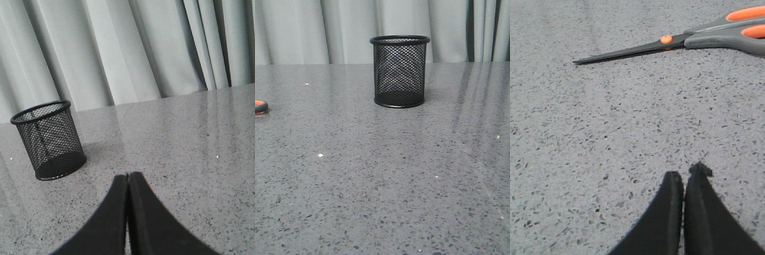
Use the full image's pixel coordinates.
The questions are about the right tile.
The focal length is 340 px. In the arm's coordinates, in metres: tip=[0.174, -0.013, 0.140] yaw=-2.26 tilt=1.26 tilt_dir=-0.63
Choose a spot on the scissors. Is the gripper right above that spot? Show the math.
Scissors: pixel (730, 30)
Where the gripper would land: (697, 253)
Error right in the image ≈ 0.034 m
Error up in the image ≈ 0.186 m
Image right, in the arm's axes = (cos(yaw), sin(yaw)) = (cos(-2.26), sin(-2.26)) = (-0.636, -0.772)
Image up, in the arm's axes = (-sin(yaw), cos(yaw)) = (0.772, -0.636)
Move = error right * image right + error up * image up = 0.034 * (-0.636, -0.772) + 0.186 * (0.772, -0.636) = (0.122, -0.145) m
Goal = tip + move = (0.174, -0.013) + (0.122, -0.145) = (0.296, -0.158) m
Distance to move = sqrt(0.122^2 + (-0.145)^2) = 0.189 m
Lined up (within 0.02 m)? 0.189 >= 0.02, so no
